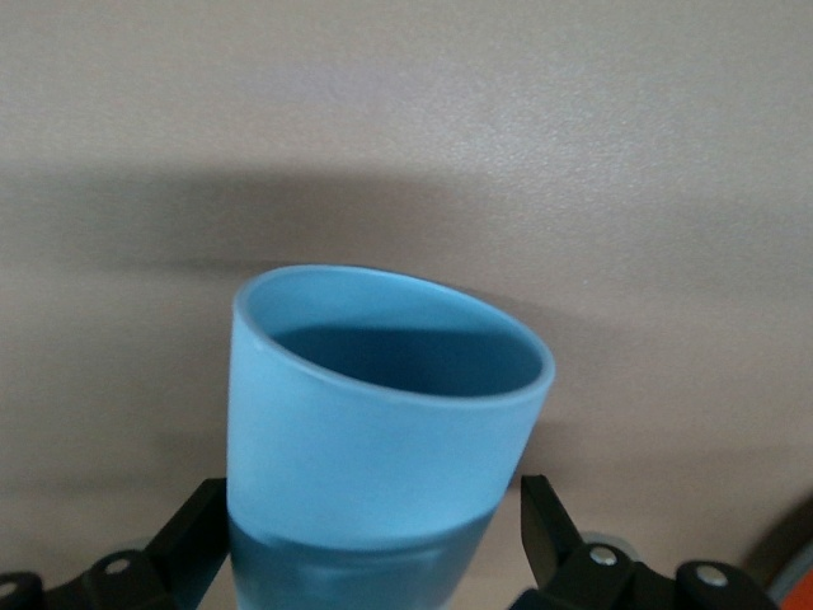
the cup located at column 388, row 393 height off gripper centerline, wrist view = Up by 51 mm
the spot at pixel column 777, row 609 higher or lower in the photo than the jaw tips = Lower
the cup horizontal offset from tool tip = Right by 6 mm
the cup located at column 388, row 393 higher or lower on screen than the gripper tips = Higher
